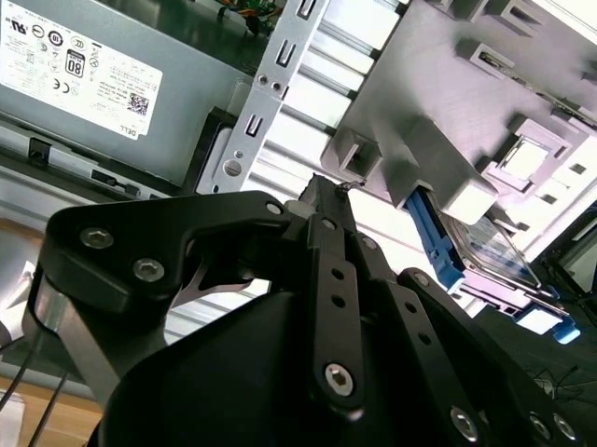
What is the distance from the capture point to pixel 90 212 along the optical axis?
0.079 m

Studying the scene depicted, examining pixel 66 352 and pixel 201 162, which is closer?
pixel 66 352

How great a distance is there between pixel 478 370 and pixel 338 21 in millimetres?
300

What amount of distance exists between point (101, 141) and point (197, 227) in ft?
0.494

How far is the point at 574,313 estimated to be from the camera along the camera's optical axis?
1.554 meters

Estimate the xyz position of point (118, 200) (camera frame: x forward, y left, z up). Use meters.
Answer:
(0.220, 0.107, 0.012)

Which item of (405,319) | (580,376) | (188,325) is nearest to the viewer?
(405,319)

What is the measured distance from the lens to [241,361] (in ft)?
0.218

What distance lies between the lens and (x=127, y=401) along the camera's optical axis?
5.2 cm

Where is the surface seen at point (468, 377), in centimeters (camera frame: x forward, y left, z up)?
(9.5, -4.5, -4.1)

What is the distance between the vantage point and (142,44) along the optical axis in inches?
7.07

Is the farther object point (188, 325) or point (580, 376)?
point (580, 376)

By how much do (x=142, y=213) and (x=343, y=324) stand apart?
0.053 m

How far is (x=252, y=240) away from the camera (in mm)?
109

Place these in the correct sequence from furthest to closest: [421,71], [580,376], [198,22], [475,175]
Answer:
[580,376], [421,71], [198,22], [475,175]

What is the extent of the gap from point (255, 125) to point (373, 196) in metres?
0.241

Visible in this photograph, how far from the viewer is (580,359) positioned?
5.666ft

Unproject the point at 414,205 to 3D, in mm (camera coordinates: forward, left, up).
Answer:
(337, -107, 15)

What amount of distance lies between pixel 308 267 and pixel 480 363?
0.051m

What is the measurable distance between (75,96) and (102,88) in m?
0.016

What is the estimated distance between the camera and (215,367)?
6.3 centimetres

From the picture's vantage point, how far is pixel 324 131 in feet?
1.192
